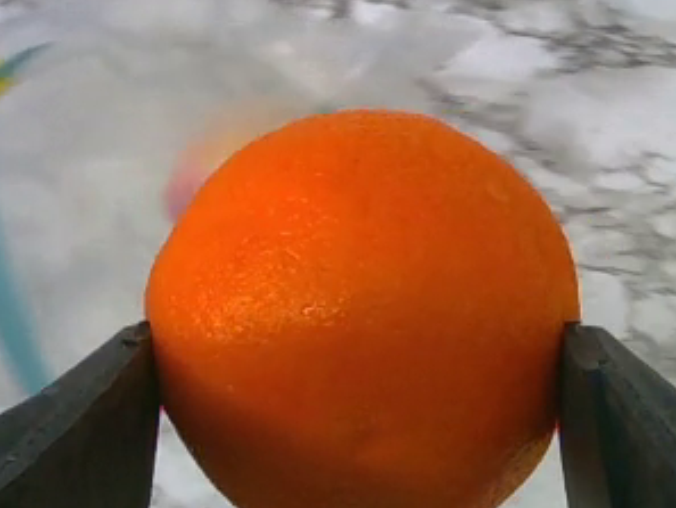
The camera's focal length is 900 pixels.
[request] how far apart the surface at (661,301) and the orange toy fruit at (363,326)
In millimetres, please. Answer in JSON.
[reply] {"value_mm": 299}
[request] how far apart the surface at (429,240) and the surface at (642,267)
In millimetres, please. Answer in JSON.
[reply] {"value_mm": 293}
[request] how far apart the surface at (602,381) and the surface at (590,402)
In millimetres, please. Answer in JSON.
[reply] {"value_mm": 6}
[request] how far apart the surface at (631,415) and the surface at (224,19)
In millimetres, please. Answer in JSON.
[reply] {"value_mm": 471}
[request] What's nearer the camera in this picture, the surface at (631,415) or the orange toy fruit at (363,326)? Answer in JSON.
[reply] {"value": "surface at (631,415)"}
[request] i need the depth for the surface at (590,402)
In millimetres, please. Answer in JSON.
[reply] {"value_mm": 118}
